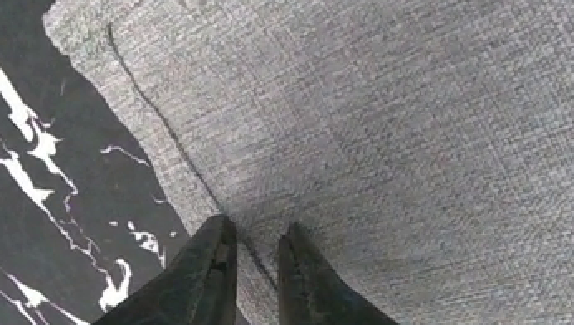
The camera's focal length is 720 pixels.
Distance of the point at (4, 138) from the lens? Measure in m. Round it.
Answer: Somewhere near 0.18 meters.
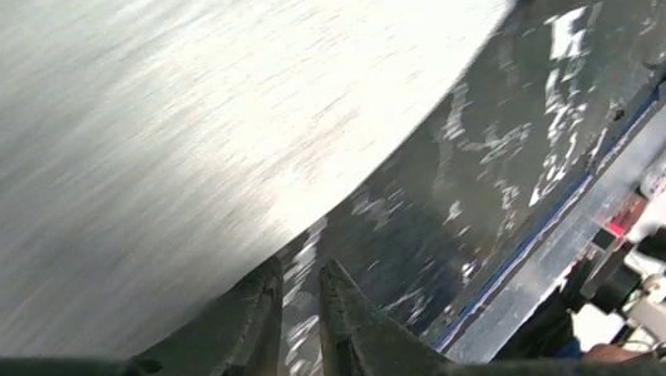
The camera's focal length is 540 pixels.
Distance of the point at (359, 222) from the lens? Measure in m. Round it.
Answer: Somewhere near 0.18 meters.
